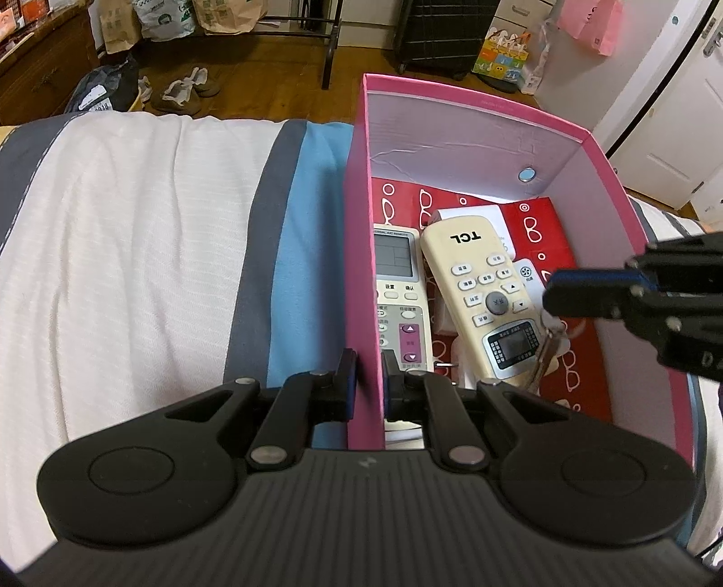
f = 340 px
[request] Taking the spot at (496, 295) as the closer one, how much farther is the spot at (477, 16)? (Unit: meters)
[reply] 0.781 m
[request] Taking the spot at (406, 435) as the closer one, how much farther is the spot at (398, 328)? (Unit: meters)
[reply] 0.027 m
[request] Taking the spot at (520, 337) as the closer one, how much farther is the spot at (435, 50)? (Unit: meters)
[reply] 0.941 m
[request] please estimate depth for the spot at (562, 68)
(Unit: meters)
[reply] 1.152 m
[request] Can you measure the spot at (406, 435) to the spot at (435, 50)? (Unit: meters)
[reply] 1.424 m
